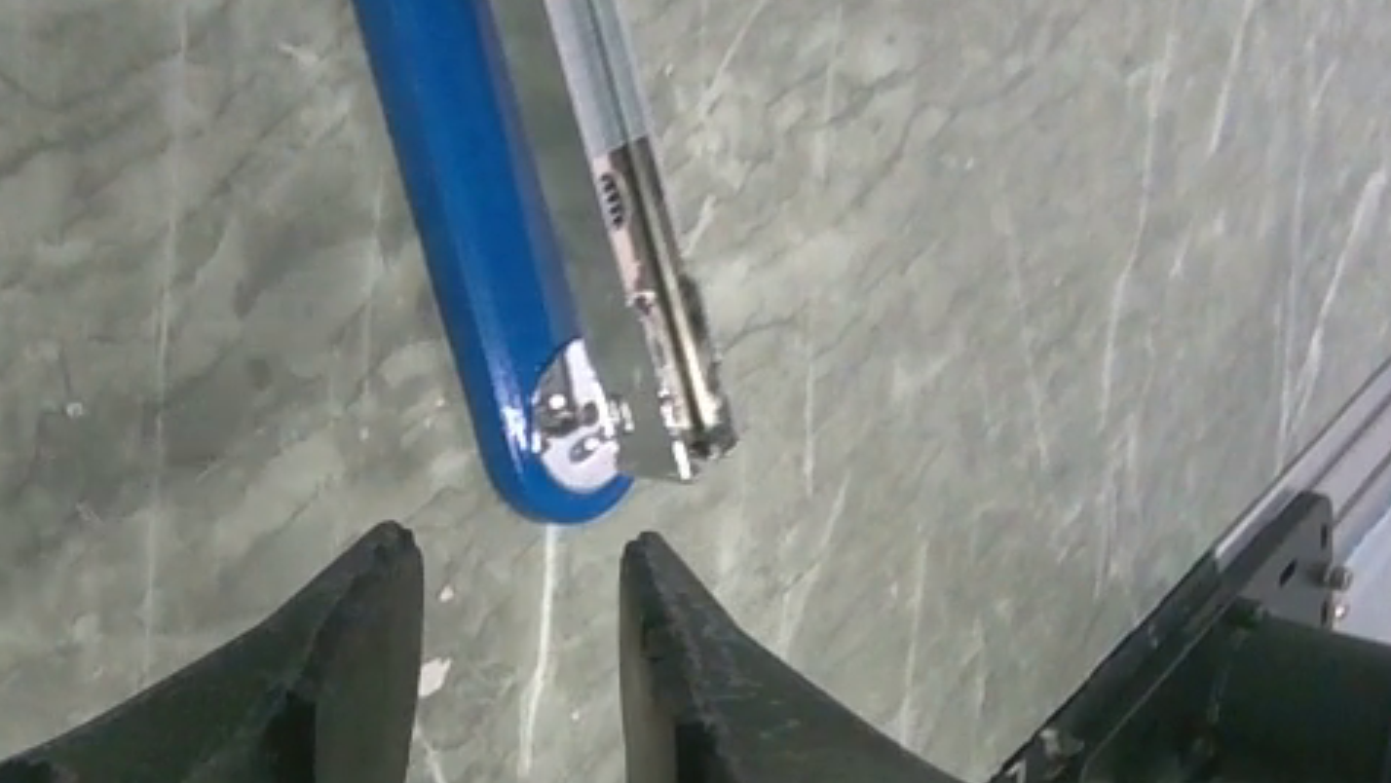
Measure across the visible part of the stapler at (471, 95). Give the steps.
True size ≈ 4.0 cm
Opposite edges: (386, 119), (628, 51)
Size in the image = √((628 - 386)² + (119 - 51)²) = 251 px
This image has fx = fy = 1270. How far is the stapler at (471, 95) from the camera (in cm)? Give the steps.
Depth = focal length × true size / size in the image = 1270 × 4.0 / 251 = 20.2 cm
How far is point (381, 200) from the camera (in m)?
0.208
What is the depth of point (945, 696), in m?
0.341
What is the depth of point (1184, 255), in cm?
40.3
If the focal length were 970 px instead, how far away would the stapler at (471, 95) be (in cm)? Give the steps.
Depth = focal length × true size / size in the image = 970 × 4.0 / 251 = 15.5 cm
